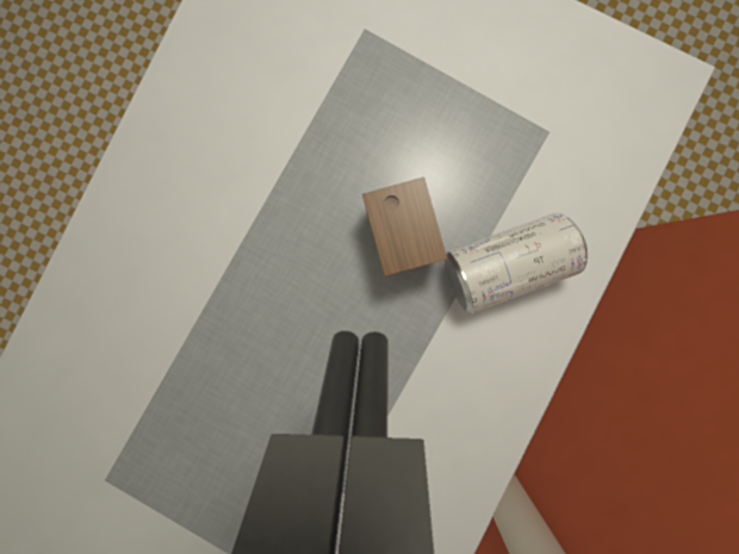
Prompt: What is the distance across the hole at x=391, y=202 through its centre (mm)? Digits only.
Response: 14

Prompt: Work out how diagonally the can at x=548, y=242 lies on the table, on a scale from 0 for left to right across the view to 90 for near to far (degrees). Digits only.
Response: 20

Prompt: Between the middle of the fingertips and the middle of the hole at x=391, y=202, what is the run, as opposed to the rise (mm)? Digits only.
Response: 97

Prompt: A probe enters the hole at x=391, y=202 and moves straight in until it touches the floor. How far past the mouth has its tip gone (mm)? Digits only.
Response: 6

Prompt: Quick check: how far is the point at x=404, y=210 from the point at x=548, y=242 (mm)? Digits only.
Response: 137

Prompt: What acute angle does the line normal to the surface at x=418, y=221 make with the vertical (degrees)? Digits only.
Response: 0

